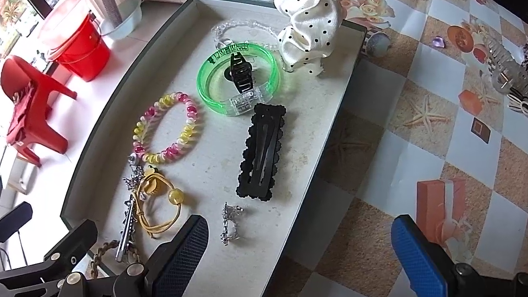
<question>If your gaze crosses the photo side to side and lands on the white dotted scrunchie later than the small bead at [439, 42], which edge is it heading toward, right or left?</question>
<answer>left</answer>
<question>If the small bead at [439, 42] were nudged toward the picture's centre line, which way would it travel, left or right?</question>
<answer>left</answer>
<question>Suppose a depth sensor's output is colored so far things are bright and near things are dark. Which of the white dotted scrunchie or the small bead at [439, 42] shows up darker?</question>
<answer>the white dotted scrunchie</answer>
<question>Considering only the small bead at [439, 42] and the white dotted scrunchie, is the small bead at [439, 42] in the foreground or the background?</question>
<answer>the background</answer>
